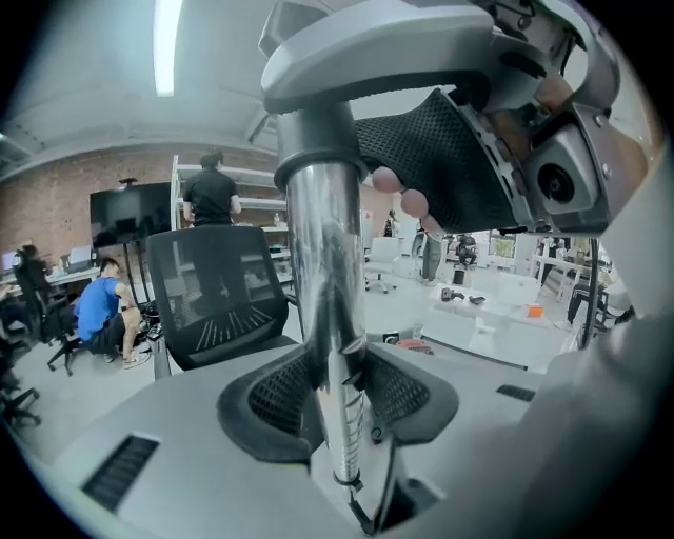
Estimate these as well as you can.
Depth to pixel [389, 242], please. Give it in meters. No need to be exact. Around 2.9 m
Tell me the distance from the viewpoint to pixel [410, 315]. Give it in meters. No need to be exact. Around 1.9 m
How far off is pixel [263, 160] from whoever took this picture? Give it in meters. No need to be exact. Around 2.8 m
